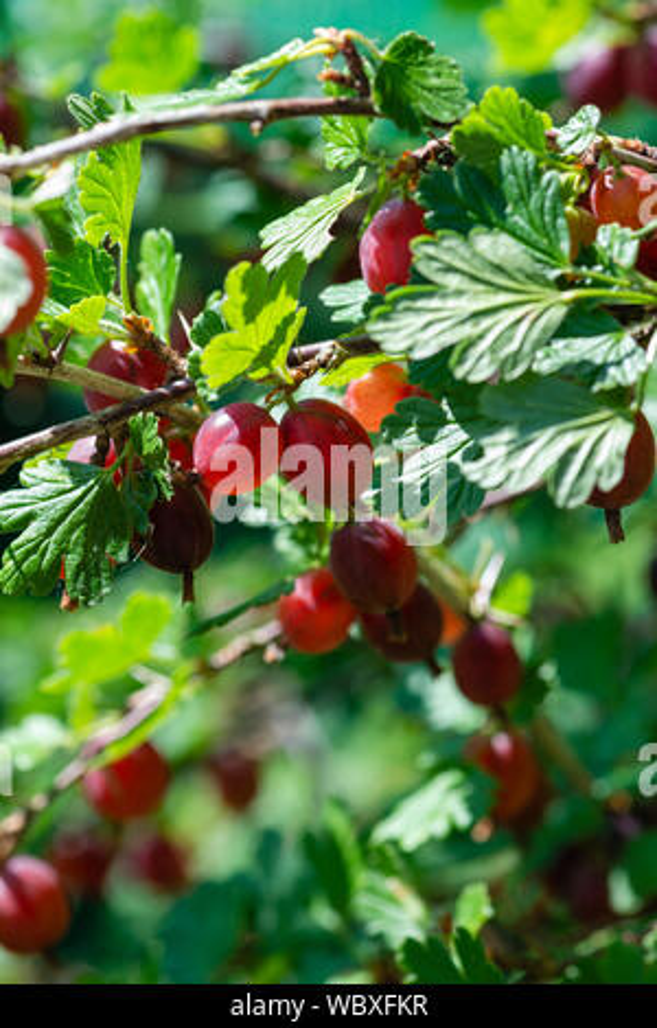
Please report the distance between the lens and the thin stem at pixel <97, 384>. 13.2 inches
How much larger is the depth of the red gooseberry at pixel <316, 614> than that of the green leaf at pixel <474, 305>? 4.3 inches
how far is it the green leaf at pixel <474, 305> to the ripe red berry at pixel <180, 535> 3.0 inches
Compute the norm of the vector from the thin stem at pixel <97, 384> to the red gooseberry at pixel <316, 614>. 3.7 inches
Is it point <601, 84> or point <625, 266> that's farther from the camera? Point <601, 84>
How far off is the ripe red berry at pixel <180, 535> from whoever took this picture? 13.1 inches
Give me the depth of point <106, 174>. 13.2 inches
